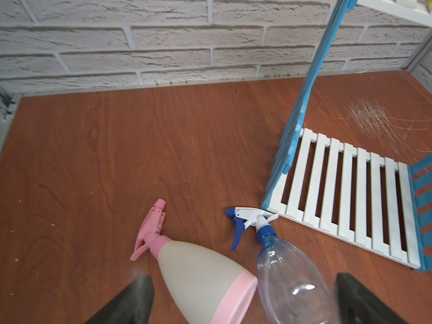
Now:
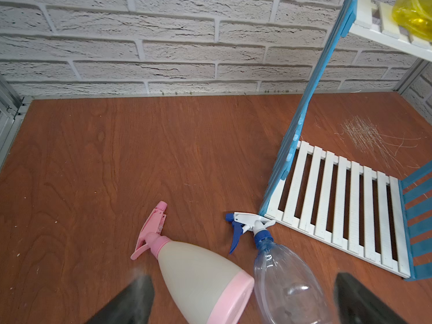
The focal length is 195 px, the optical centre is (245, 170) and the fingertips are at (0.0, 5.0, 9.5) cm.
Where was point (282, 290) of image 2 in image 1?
[286, 289]
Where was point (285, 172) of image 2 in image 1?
[287, 166]
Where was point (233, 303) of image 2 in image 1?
[236, 304]
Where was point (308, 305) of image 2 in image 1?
[313, 305]
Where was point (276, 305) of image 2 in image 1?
[280, 304]
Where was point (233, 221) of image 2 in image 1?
[234, 216]
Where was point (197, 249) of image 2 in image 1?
[198, 248]
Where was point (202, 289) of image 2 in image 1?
[204, 291]
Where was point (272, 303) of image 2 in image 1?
[276, 301]
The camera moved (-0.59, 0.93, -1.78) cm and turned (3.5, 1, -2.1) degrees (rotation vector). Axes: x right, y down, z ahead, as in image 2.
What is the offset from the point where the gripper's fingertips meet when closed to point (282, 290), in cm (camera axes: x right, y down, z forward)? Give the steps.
In image 1: (286, 289)
Lens distortion: small
Without the rotation = (286, 289) rotated by (-3.5, -1, 2.1) degrees = (279, 307)
Disparity in y = 307 - 290 = 17 px
Pixels from centre = 307 - 170 = 137 px
Depth = (focal length × move down - pixels from centre × move ahead) / disparity = (195 × 0.93 - 137 × (-1.78)) / 17 = (181.35 - (-243.86)) / 17 = 425.21 / 17 = 25.0 cm
Right of the camera ≈ 4.8 cm
Down from the camera ≈ 14.4 cm
Offset = (right, down, depth) - fingertips = (4.8, 14.4, 25.0) - (0.0, 5.0, 9.5) = (4.8, 9.4, 15.5) cm
Between the fingers? no
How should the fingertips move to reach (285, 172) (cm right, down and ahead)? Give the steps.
In image 1: (287, 166)
Lens distortion: small
Without the rotation = (287, 166) rotated by (-3.5, -1, 2.1) degrees = (283, 179)
Disparity in y = 179 - 172 = 7 px, too small to triangulate
Depth ≈ 26.0 cm
Right of the camera = (x - centre x) × depth / focal length = (285 - 245) × 26.0 / 195 = 5.3 cm
Down from the camera = (y - centre y) × depth / focal length = (172 - 170) × 26.0 / 195 = 0.3 cm
Offset = (right, down, depth) - fingertips = (5.3, 0.3, 26.0) - (0.0, 5.0, 9.5) = (5.3, -4.7, 16.5) cm
Between the fingers? no
